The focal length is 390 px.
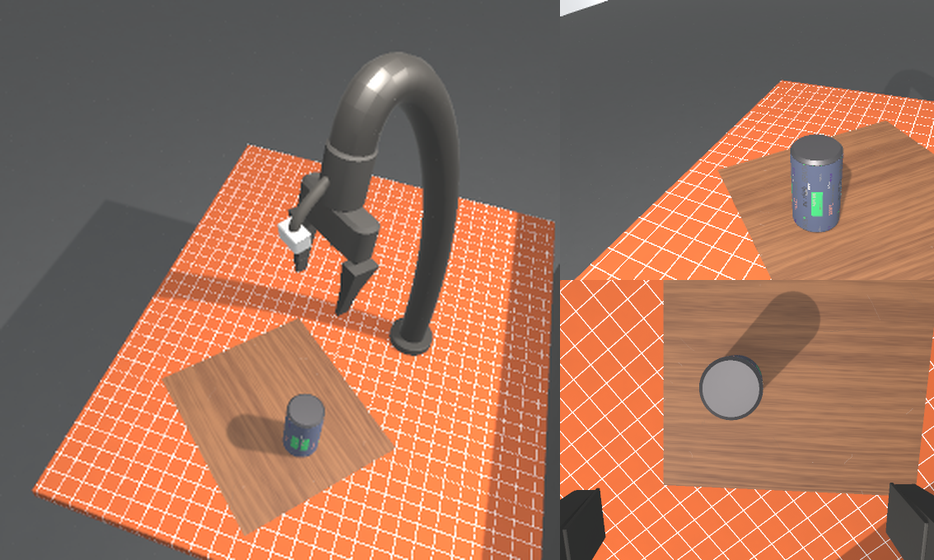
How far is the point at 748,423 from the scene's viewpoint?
0.530 metres

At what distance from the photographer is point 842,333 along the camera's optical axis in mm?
506

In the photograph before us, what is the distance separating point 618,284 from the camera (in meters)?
0.504

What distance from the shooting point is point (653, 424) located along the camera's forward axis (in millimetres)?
535

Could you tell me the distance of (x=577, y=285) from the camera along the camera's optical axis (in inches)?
19.91

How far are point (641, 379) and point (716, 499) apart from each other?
0.634 ft

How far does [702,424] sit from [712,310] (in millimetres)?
151

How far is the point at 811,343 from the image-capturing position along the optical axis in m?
0.509

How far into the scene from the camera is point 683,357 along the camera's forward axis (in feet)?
1.698

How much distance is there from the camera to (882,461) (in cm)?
53.4

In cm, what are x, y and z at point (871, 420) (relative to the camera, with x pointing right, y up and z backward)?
(16.5, 0.0, -52.4)

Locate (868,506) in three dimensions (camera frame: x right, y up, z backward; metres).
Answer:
(0.167, -0.119, -0.546)

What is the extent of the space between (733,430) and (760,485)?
8.6 cm

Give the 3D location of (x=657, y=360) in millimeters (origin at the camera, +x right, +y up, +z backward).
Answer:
(-118, 79, -519)

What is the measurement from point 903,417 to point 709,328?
0.919 feet

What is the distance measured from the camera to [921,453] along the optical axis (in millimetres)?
530
